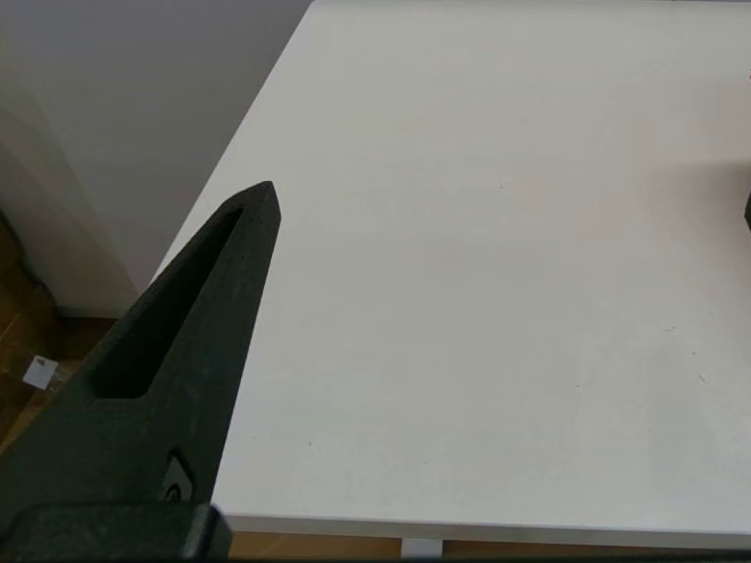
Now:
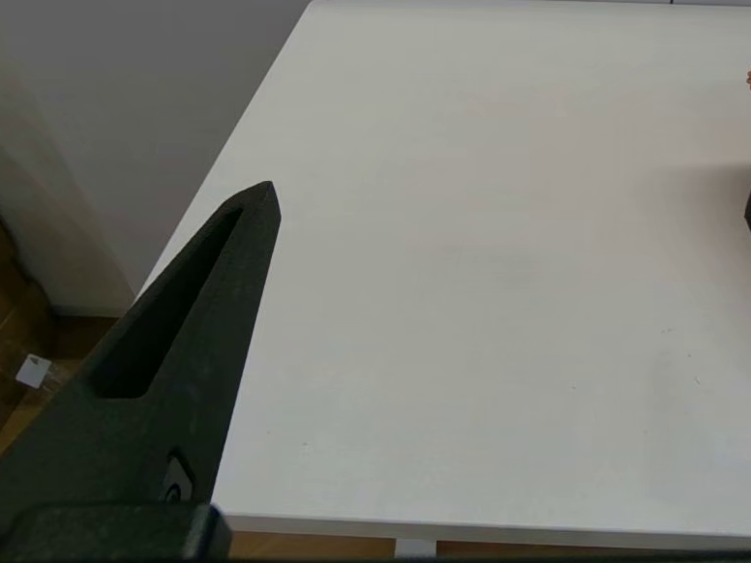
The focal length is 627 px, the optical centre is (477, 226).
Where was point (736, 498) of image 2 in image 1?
[741, 496]
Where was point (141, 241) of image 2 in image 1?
[146, 242]
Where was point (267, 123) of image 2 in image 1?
[269, 123]
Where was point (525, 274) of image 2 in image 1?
[527, 272]
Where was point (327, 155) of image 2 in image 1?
[329, 155]
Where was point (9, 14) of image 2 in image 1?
[12, 18]
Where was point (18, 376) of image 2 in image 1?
[25, 378]
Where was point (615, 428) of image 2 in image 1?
[619, 426]
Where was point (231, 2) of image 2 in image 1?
[233, 3]
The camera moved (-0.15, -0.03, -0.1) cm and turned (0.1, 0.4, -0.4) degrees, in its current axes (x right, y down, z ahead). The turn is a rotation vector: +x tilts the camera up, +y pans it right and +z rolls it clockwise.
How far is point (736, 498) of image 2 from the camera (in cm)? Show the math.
Match in image 1: (741, 496)
Lens distortion: small
With the camera's turn undone = (741, 496) rotated by (-0.1, -0.4, 0.4) degrees = (734, 498)
Disparity in x = 734 - 736 = -2 px, too small to triangulate
Depth by eye ≈ 28.9 cm
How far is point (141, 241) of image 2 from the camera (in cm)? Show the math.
Match in image 1: (146, 242)
Lens distortion: small
With the camera's turn undone = (146, 242) rotated by (-0.1, -0.4, 0.4) degrees = (140, 241)
Disparity in x = 140 - 141 = -1 px, too small to triangulate
Depth by eye ≈ 100.9 cm
